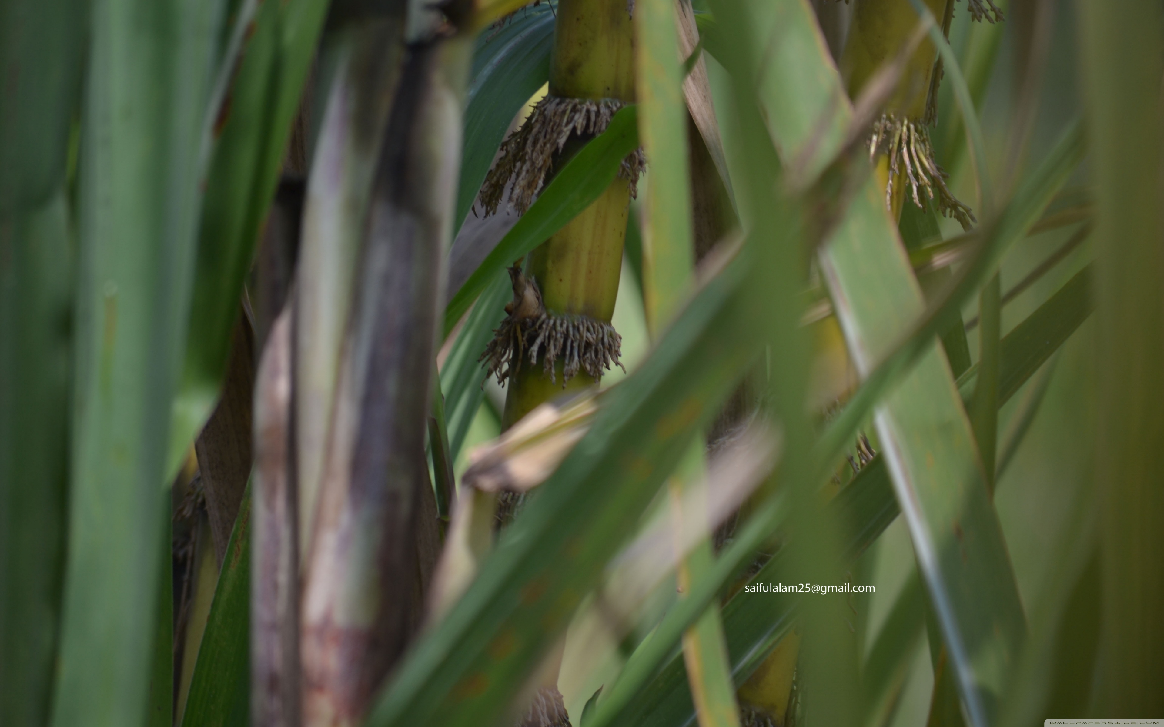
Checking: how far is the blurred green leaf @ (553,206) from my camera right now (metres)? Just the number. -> 0.340
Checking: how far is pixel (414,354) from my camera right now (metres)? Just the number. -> 0.217
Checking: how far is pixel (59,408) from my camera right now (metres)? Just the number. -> 0.218
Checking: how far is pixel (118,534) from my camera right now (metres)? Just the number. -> 0.195
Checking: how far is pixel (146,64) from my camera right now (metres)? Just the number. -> 0.204
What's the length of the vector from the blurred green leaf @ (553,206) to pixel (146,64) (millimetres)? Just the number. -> 157
